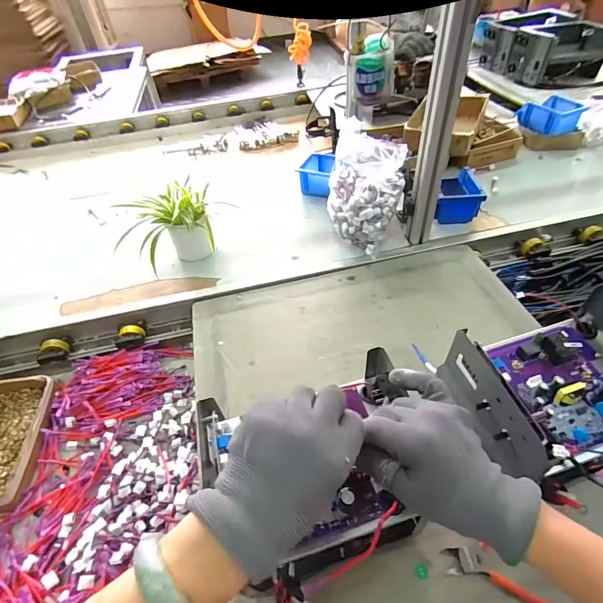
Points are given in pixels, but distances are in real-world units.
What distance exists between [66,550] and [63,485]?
0.102 m

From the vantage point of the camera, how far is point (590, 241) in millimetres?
802

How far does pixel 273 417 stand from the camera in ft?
0.840

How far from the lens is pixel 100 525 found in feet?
1.706

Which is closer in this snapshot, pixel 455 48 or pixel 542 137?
pixel 455 48

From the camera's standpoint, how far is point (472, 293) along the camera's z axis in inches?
26.94

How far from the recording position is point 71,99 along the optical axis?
160.2 cm

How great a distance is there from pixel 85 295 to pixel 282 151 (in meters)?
0.894

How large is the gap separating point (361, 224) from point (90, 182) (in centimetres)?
109.6

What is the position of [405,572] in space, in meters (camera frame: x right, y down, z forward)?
(0.118, 0.309, 0.418)

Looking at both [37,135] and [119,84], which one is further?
[119,84]

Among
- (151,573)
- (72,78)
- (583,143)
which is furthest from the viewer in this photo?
(72,78)

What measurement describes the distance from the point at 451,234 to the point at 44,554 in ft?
2.995

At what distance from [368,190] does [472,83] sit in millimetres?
1119

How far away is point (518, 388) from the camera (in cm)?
40.4

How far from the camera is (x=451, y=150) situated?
0.929 meters

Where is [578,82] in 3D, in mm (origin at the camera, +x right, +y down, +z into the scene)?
(1019, -806, 1350)

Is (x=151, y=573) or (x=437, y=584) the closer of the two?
(x=151, y=573)

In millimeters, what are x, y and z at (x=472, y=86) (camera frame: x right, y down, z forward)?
(690, -866, 1479)

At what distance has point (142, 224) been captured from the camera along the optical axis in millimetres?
751

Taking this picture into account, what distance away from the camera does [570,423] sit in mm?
370

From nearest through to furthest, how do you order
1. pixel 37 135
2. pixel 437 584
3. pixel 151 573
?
pixel 151 573
pixel 437 584
pixel 37 135

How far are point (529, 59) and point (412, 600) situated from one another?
169.9 cm
